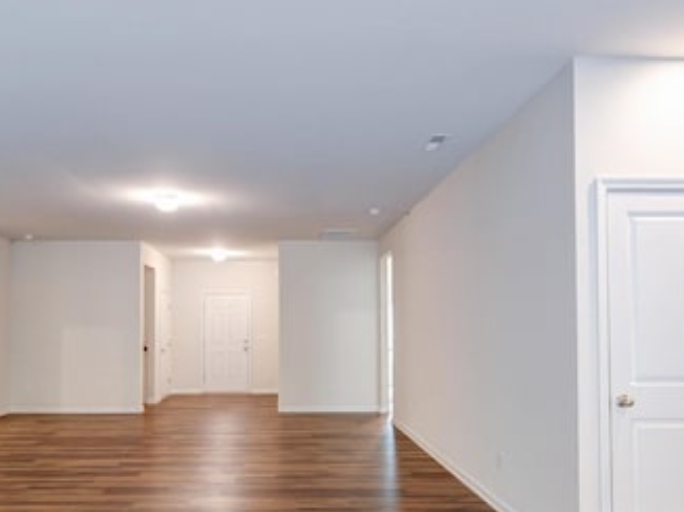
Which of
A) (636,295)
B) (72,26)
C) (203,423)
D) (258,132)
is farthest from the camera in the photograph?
(203,423)

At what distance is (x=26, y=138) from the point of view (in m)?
4.56

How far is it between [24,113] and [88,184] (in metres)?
1.97

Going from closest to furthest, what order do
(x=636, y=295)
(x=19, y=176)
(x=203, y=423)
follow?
1. (x=636, y=295)
2. (x=19, y=176)
3. (x=203, y=423)

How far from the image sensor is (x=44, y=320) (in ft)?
31.0

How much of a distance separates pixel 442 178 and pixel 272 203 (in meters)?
1.90

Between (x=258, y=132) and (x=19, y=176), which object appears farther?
(x=19, y=176)

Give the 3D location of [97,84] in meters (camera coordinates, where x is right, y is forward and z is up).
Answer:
(-1.37, 3.61, 0.94)

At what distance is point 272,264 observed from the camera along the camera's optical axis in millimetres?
12981

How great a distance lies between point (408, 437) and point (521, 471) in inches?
137

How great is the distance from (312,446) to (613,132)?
4655 millimetres

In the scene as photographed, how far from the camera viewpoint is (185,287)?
12.7 meters

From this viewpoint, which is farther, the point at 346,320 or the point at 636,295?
the point at 346,320

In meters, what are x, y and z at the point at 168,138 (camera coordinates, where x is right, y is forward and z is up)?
(-1.25, 4.65, 0.83)

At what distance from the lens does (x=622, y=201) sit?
356cm

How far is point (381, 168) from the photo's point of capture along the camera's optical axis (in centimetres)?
574

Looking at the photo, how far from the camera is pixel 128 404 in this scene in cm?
947

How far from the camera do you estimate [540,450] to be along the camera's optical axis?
3872 mm

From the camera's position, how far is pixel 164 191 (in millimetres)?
6235

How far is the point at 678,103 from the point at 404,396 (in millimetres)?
5105

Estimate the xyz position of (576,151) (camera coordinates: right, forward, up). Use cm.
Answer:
(120, 359, 53)

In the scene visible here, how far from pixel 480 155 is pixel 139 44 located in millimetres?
2888

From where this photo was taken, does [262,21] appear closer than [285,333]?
Yes
